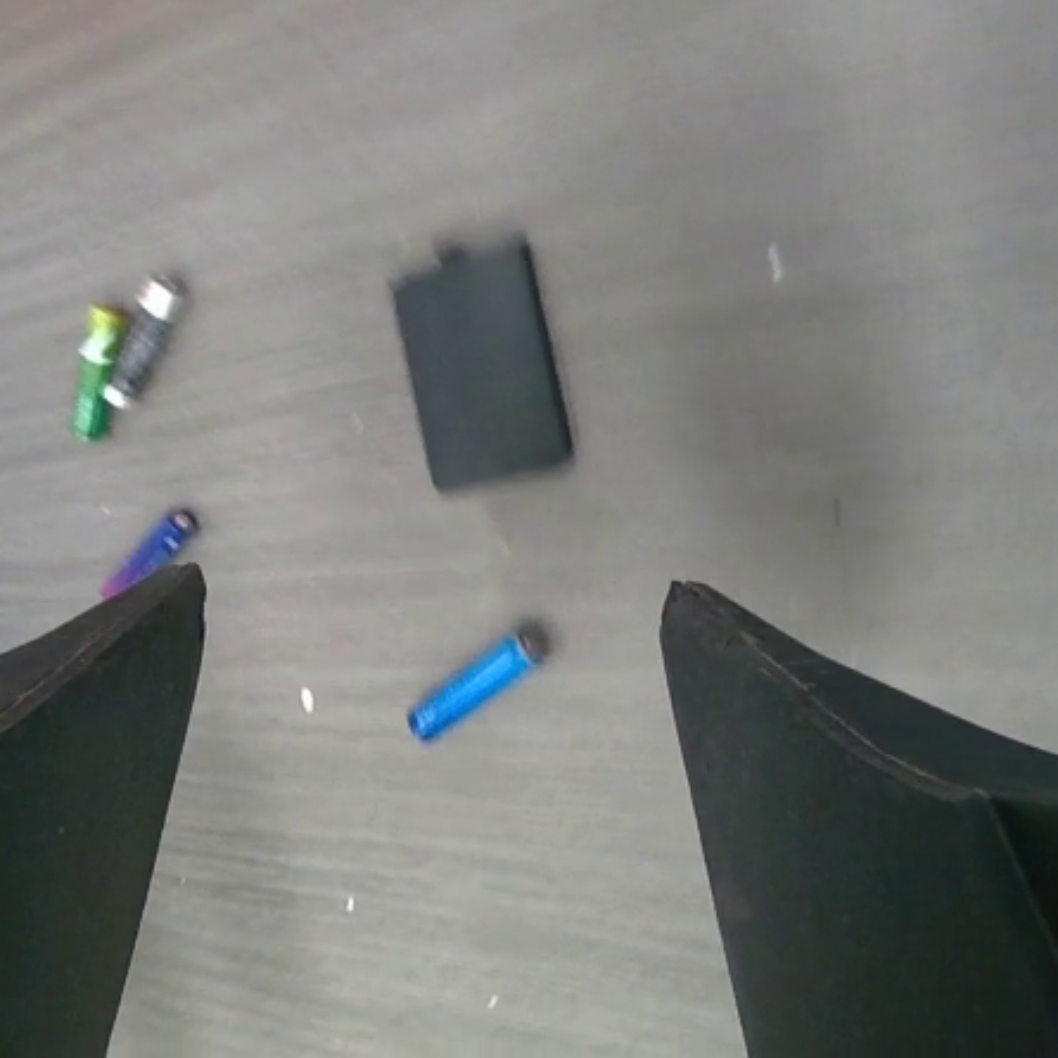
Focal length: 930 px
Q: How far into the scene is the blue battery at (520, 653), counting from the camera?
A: 9.0 inches
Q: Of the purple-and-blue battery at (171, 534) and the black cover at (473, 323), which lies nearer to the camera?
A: the black cover
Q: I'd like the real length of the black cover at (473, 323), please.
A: 2.2 inches
